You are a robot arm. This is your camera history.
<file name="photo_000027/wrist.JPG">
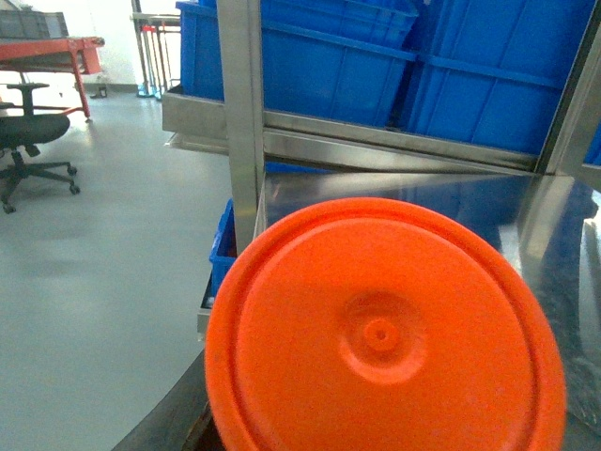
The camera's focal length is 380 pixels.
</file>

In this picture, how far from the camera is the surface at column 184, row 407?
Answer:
0.068 m
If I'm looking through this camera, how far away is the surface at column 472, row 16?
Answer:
0.681 m
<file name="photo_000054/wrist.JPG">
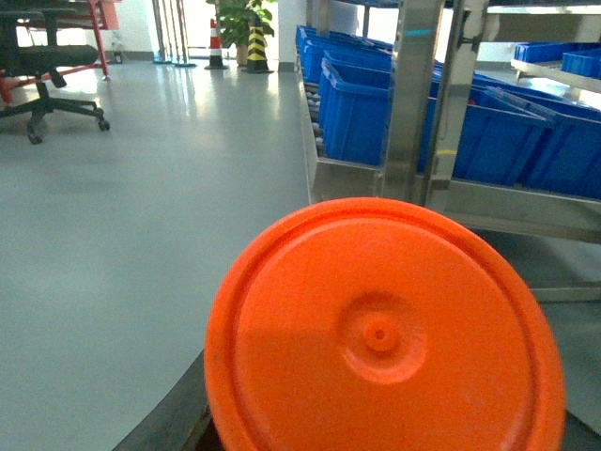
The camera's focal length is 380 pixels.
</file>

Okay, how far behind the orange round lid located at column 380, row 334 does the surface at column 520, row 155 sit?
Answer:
0.782 m
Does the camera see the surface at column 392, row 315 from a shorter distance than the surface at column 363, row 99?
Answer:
Yes
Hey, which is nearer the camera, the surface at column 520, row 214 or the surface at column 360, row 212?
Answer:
The surface at column 360, row 212
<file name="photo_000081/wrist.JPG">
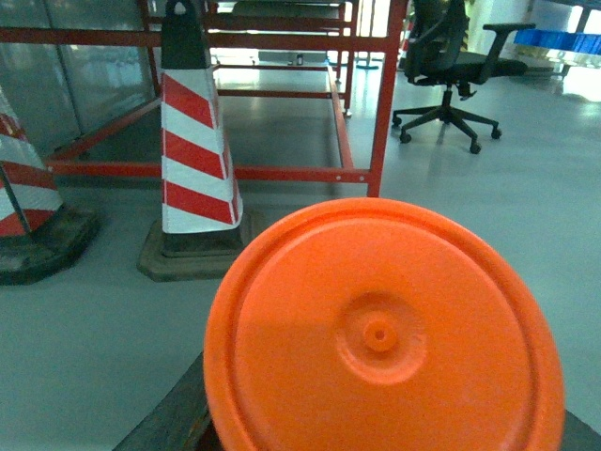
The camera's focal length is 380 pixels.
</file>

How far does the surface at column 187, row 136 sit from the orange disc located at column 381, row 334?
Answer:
0.971 m
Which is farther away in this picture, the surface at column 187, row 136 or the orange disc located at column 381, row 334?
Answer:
The surface at column 187, row 136
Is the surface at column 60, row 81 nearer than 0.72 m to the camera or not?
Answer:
No
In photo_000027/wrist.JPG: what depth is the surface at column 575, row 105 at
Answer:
0.689 m
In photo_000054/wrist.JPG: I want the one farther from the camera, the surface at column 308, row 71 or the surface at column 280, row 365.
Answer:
The surface at column 308, row 71
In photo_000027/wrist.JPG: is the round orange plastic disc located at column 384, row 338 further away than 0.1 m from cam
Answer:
No
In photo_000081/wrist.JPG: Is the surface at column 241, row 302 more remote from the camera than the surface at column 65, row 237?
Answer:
No
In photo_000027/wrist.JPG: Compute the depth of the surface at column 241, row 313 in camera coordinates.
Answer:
0.067 m
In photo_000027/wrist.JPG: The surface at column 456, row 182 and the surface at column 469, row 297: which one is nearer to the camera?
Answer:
The surface at column 469, row 297
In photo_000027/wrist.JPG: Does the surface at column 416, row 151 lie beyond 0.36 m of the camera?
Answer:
Yes
